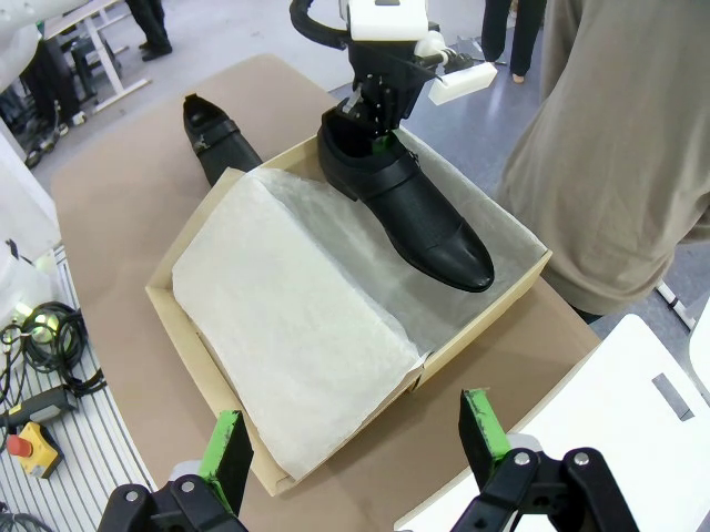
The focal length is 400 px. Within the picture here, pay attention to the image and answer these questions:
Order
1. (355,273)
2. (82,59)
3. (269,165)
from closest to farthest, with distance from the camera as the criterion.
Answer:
(269,165) < (355,273) < (82,59)

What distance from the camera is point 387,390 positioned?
1.208 ft

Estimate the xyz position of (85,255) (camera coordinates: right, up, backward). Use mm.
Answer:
(-469, 34, -587)

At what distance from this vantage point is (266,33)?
2.62 metres

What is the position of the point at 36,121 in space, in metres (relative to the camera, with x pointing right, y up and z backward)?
(-2.541, 1.221, -2.279)

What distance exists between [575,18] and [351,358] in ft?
1.66

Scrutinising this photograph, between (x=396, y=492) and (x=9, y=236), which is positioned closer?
(x=396, y=492)

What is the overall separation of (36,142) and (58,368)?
8.575 ft

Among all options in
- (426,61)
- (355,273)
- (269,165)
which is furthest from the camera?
(355,273)

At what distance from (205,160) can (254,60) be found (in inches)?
15.95

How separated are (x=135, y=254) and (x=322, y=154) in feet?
1.17

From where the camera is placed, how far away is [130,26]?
3.05 metres

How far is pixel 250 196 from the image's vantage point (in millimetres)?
483

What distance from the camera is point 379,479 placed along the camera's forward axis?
0.42 meters

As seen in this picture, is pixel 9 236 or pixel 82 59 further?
pixel 82 59

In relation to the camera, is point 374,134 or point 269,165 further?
point 269,165

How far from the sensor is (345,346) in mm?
400

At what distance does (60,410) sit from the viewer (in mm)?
555

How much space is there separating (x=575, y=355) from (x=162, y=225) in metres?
0.66

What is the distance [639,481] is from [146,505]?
481 mm

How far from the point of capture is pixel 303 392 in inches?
16.35

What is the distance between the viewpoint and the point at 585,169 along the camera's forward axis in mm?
464

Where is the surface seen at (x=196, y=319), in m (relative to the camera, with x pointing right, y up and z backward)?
(-0.214, -0.060, -0.509)
